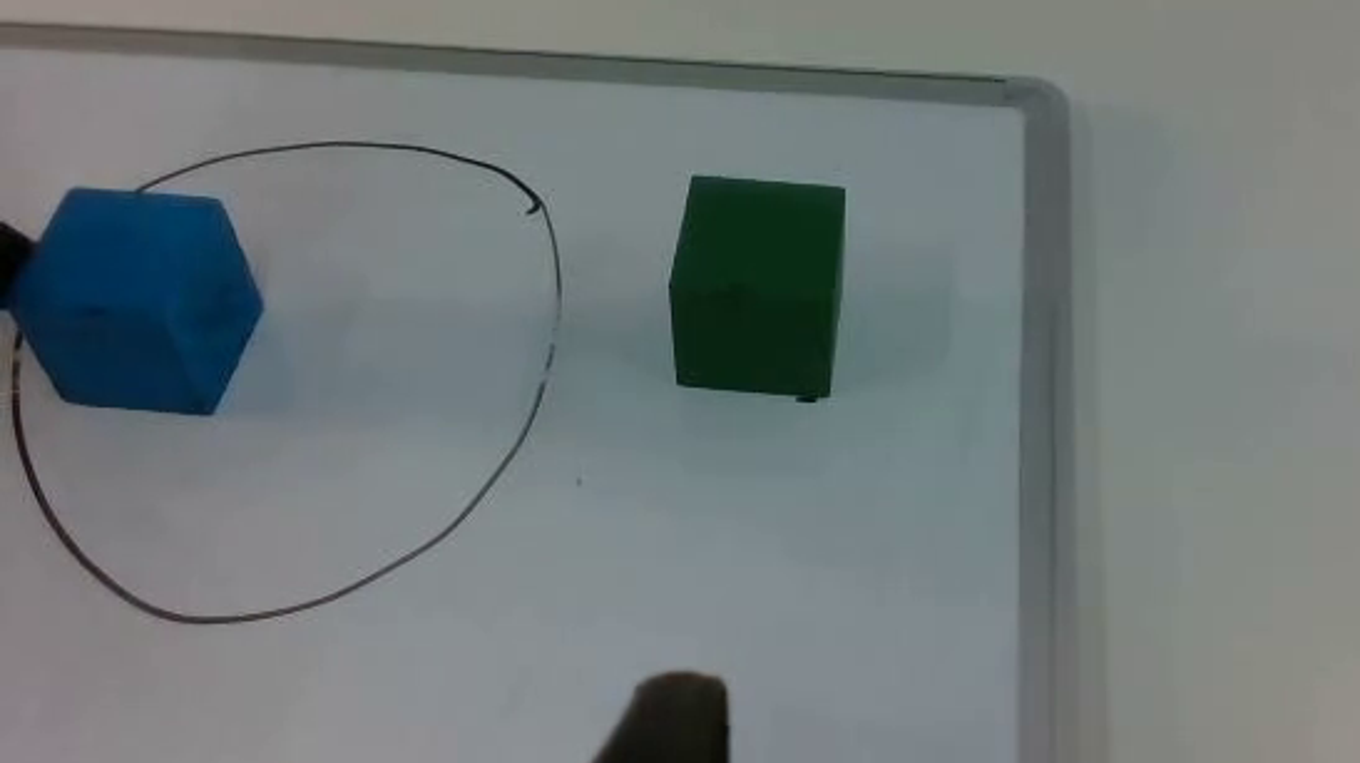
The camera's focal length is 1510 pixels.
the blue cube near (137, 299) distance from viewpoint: 44 cm
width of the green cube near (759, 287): 5 cm
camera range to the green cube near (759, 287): 45 cm
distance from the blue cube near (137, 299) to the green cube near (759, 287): 18 cm
